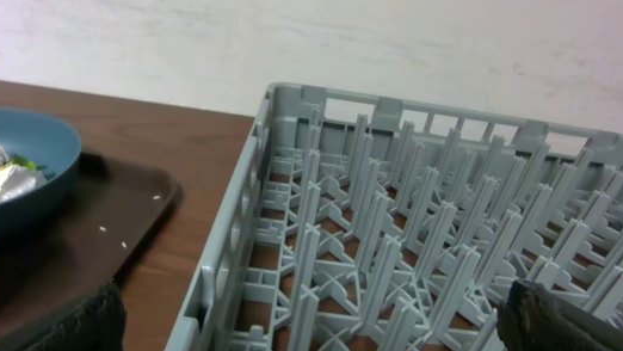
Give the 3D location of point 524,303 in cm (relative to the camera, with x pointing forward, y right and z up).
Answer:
(8.6, 4.7, -2.8)

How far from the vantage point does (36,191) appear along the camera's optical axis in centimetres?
30.0

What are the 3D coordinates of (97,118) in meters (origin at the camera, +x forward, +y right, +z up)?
(0.530, -0.297, 0.079)

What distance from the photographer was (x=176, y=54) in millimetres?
568

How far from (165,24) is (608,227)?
622 mm

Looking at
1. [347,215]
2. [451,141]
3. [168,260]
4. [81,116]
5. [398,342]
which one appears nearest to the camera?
[398,342]

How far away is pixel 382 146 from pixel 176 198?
262 millimetres

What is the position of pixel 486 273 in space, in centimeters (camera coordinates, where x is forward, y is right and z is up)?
(32.9, 14.8, -8.4)

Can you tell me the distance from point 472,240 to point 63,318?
38.0 cm

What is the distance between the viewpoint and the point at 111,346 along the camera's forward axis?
87 millimetres

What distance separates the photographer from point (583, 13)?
1.766ft

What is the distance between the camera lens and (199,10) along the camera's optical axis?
539mm

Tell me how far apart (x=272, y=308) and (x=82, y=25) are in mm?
511

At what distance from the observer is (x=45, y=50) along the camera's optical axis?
1.865 feet

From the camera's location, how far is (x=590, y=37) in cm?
55.3

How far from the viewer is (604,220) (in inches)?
17.50

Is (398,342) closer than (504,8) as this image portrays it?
Yes

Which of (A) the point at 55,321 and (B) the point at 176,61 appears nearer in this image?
(A) the point at 55,321

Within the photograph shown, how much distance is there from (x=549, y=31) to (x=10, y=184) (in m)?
0.67

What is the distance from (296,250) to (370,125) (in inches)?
8.81

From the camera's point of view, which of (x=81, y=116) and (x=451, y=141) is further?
(x=81, y=116)

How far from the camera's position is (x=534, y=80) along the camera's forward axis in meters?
0.58

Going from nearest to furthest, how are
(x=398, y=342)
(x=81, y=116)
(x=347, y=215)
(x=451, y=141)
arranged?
(x=398, y=342) → (x=347, y=215) → (x=451, y=141) → (x=81, y=116)
